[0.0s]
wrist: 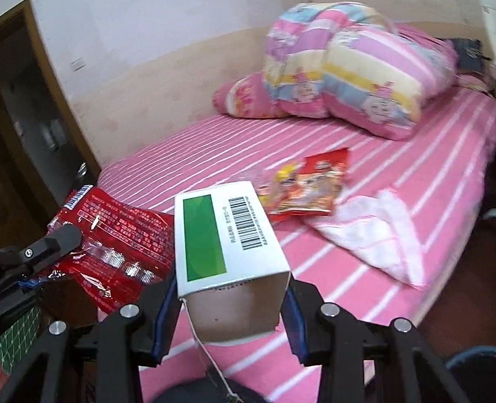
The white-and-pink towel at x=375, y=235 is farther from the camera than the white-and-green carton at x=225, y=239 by 0.240m.
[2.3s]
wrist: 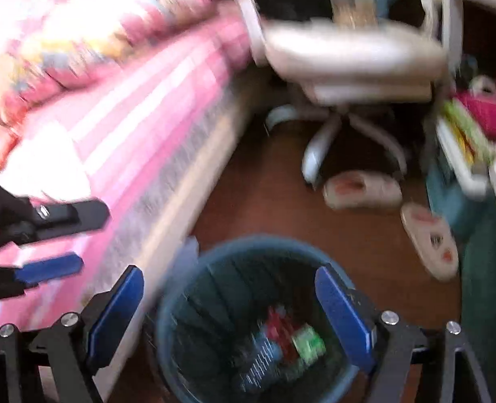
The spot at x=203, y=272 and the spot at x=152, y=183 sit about 0.205m from each other.
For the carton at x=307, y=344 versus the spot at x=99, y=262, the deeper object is the carton at x=307, y=344.
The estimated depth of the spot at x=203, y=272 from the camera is 0.347m.
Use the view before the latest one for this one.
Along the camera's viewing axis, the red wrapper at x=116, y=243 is 0.146m out.
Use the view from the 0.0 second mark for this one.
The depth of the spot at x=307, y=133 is 0.782m.
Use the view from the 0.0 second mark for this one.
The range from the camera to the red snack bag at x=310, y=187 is 0.495m.
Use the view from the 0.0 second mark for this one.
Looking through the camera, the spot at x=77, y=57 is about 1.181m away.
